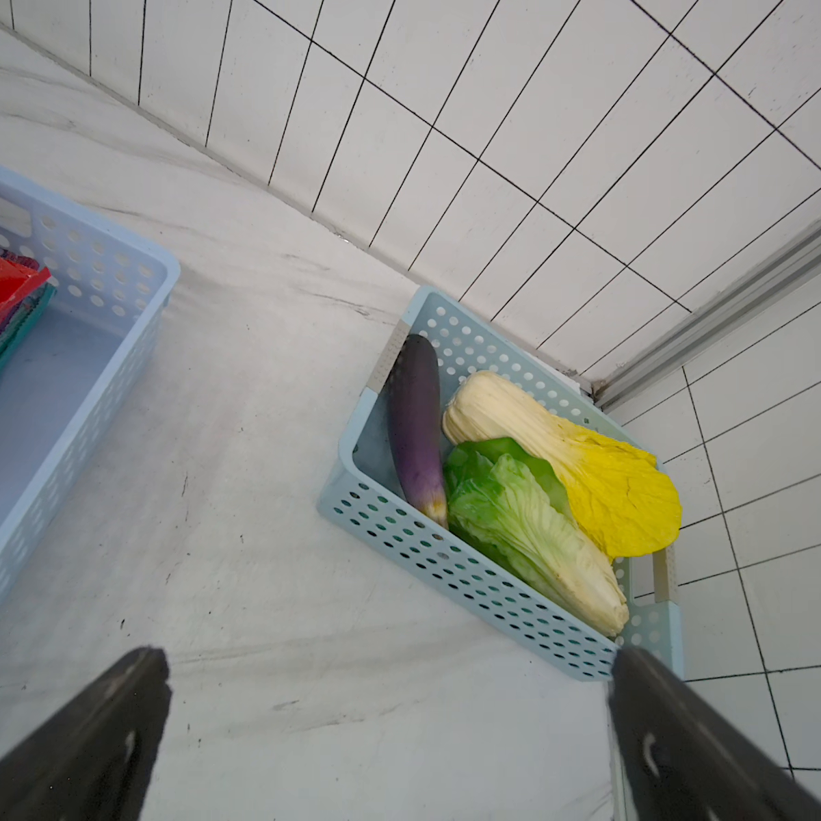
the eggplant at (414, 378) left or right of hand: Right
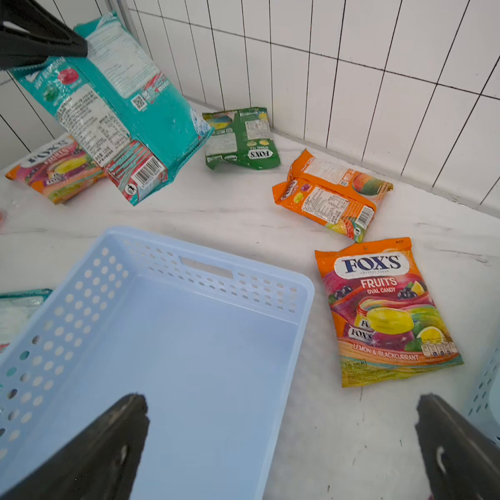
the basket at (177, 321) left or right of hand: Left
